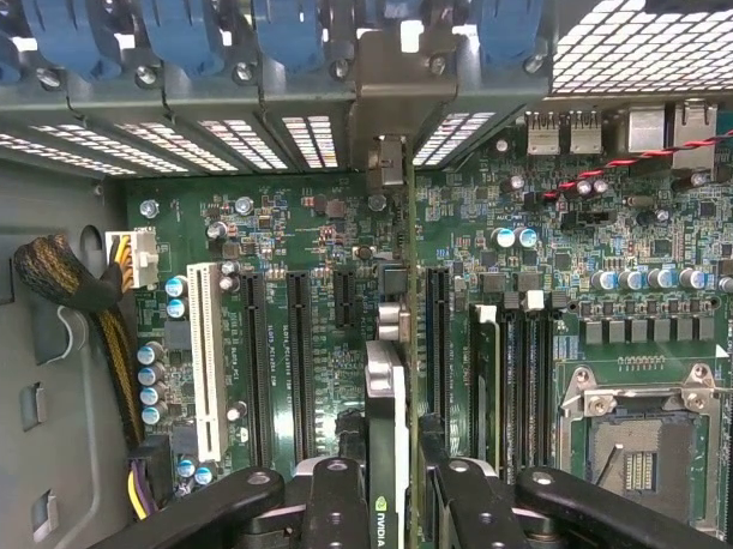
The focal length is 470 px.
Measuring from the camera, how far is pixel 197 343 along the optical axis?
7.91 inches

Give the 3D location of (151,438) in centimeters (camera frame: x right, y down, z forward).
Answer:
(-9.7, 7.4, 21.0)

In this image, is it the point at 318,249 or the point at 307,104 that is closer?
the point at 307,104

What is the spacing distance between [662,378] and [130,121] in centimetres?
23.8

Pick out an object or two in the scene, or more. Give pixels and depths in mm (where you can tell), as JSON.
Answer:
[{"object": "gpu", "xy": [385, 392]}, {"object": "green motherboard", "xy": [328, 263], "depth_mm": 211}]

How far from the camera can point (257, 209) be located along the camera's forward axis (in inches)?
8.22

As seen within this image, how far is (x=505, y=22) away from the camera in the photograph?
8.7 cm

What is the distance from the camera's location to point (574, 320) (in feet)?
0.709

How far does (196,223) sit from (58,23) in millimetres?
129

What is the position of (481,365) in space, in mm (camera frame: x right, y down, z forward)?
(50, 39, 206)

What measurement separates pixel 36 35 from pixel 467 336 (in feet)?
0.598

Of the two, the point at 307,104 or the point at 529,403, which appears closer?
the point at 307,104

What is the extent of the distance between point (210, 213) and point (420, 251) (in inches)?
3.73

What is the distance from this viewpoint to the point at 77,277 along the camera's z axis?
0.476 feet

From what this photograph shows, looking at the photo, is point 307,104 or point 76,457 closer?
point 307,104

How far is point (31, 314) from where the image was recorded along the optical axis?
155mm

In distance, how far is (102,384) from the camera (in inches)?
7.67

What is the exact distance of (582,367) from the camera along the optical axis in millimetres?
217
